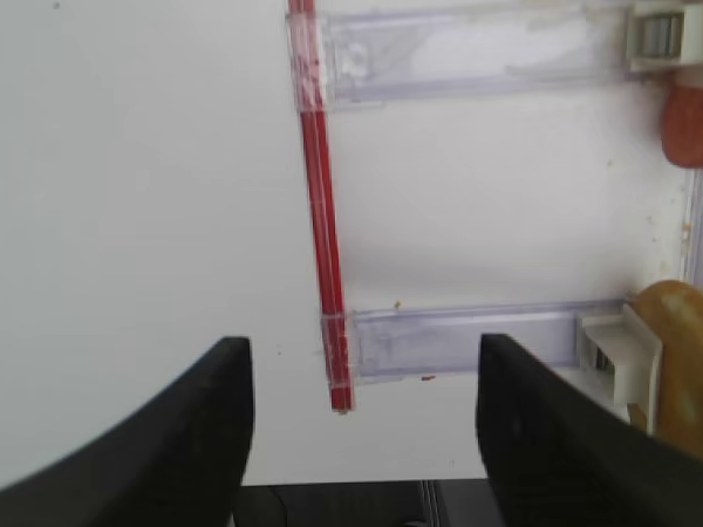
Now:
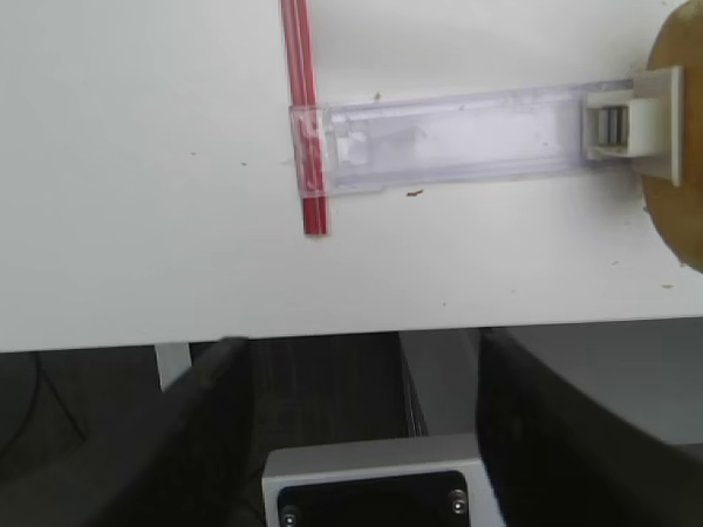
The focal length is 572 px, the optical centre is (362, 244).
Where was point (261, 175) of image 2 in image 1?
[295, 362]
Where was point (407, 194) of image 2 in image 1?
[421, 379]
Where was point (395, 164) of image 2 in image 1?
[412, 357]
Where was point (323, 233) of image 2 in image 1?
[349, 408]
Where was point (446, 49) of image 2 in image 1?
[459, 270]
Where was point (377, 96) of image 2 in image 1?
[397, 304]
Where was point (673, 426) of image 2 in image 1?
hidden
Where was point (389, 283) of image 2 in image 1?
[404, 447]
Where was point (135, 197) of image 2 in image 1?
hidden
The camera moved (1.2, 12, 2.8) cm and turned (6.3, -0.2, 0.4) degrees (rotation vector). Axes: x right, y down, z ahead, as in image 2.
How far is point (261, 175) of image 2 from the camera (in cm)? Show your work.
Same point in image 1: (295, 362)
Lens distortion: small
With the camera's turn undone = (295, 362) rotated by (-6.3, 0.2, -0.4) degrees = (296, 430)
Disparity in y = 430 - 175 = 255 px
Pixels from centre = 430 - 244 = 186 px
Depth = (focal length · move down - pixels from centre · move ahead) / disparity = (572 · 12 - 186 · 2.8) / 255 = (6864 - 520.8) / 255 = 6343.2 / 255 = 24.9 cm
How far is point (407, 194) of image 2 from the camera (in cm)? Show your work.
Same point in image 1: (421, 379)
Lens distortion: small
With the camera's turn undone = (421, 379) rotated by (-6.3, 0.2, -0.4) degrees = (426, 447)
Disparity in y = 447 - 194 = 253 px
Pixels from centre = 447 - 244 = 203 px
Depth = (focal length · move down - pixels from centre · move ahead) / disparity = (572 · 12 - 203 · 2.8) / 253 = (6864 - 568.4) / 253 = 6295.6 / 253 = 24.9 cm
